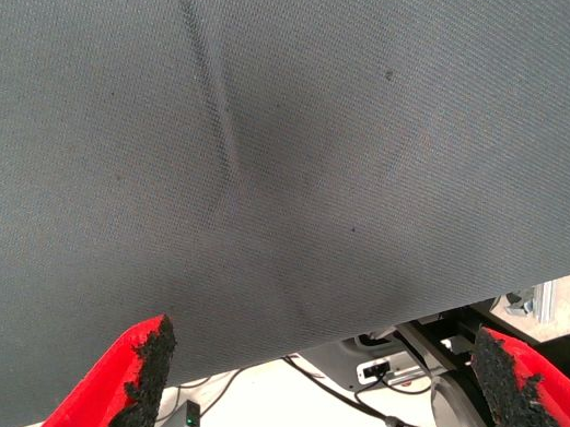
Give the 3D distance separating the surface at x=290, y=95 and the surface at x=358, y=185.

Close to 3.3 cm.

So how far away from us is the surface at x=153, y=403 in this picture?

It's about 8.4 cm away.

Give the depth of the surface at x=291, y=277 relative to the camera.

Estimated at 13.3 cm.

